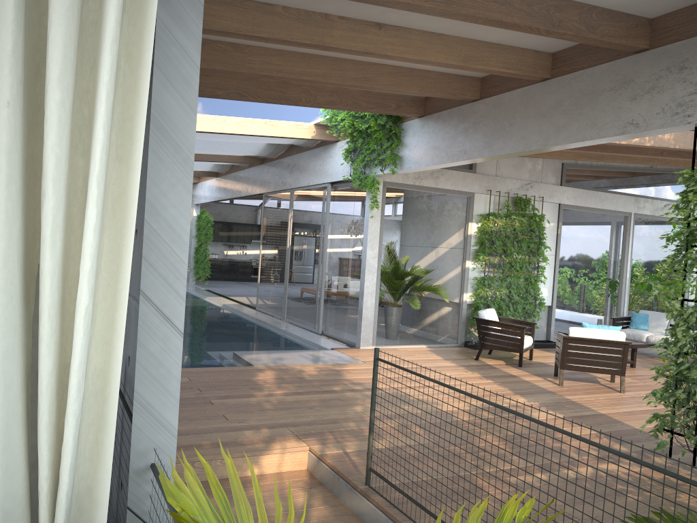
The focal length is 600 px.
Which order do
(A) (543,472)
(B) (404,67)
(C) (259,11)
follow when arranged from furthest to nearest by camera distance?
(B) (404,67) → (C) (259,11) → (A) (543,472)

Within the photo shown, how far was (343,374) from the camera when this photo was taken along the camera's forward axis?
24.5 feet

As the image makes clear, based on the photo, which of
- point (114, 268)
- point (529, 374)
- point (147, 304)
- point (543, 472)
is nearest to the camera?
point (114, 268)

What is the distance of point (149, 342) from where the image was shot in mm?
1842

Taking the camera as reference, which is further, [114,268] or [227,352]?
[227,352]

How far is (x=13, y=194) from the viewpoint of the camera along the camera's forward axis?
59.5 inches

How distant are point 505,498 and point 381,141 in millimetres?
5859

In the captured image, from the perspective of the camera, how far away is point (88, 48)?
166cm

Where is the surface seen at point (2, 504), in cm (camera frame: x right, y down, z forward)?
(-90, 63, 157)

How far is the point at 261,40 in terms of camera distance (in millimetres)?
4871

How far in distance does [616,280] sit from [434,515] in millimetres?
10059

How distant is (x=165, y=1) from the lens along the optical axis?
181cm

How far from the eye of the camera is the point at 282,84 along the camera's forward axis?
7.28 metres

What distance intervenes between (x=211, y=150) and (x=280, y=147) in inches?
57.3

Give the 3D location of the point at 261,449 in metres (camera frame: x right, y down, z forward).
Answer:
(-0.66, 1.41, 4.55)

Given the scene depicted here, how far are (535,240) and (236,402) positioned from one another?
23.3 ft

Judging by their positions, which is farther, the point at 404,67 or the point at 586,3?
the point at 404,67

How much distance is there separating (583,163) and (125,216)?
36.7 feet

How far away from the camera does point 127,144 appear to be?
5.57 ft

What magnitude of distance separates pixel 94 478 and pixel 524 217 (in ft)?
32.3

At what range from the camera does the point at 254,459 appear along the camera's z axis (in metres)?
4.48

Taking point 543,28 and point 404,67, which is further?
point 404,67

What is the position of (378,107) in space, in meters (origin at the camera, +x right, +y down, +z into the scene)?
(0.39, -2.00, 7.88)
